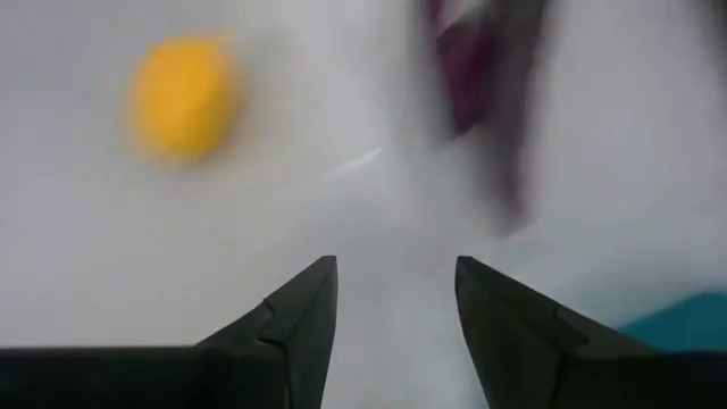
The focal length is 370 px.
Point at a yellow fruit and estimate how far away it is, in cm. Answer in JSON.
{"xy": [183, 89], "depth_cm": 17.9}
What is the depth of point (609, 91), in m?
0.23
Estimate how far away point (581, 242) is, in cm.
22.4
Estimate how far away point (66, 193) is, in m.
0.22
